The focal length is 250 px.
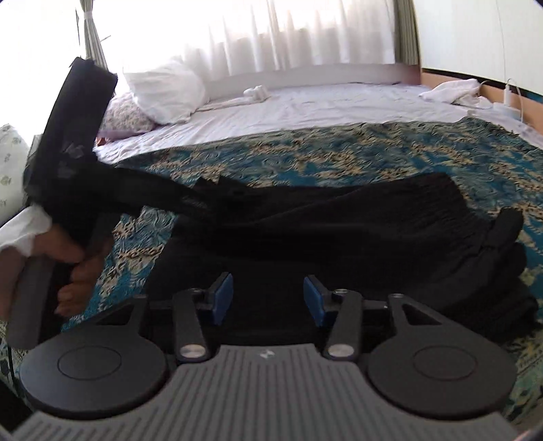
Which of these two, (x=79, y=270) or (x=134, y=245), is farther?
(x=134, y=245)

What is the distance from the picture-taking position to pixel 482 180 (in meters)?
0.286

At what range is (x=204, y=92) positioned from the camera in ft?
4.774

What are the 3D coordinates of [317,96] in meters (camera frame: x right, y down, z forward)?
(0.219, -0.580, 1.090)

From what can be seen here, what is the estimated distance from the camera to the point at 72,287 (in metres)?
0.126

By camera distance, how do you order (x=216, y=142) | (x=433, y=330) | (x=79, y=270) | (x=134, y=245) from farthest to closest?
(x=216, y=142) → (x=134, y=245) → (x=79, y=270) → (x=433, y=330)

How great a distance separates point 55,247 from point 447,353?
0.180 m

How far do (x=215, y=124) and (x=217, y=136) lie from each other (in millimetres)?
187

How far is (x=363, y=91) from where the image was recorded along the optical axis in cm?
113.2

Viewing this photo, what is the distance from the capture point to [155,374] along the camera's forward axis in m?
0.046

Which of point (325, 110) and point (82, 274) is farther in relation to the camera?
point (325, 110)

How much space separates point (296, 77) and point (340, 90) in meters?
0.410

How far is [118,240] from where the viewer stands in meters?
0.304

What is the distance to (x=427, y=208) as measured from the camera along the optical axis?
23.6 cm

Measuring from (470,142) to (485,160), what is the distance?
0.341 feet

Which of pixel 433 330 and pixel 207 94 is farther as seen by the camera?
pixel 207 94

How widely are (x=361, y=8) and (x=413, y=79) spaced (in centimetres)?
60.4

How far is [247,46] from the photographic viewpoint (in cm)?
139.5

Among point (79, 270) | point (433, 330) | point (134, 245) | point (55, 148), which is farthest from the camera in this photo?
point (134, 245)

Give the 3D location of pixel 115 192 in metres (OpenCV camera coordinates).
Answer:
(-0.087, -0.015, 0.123)

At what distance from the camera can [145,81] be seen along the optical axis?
94.8 centimetres

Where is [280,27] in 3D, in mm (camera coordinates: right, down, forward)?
(63, -1241, 1305)

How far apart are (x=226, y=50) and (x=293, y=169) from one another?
148.4 centimetres
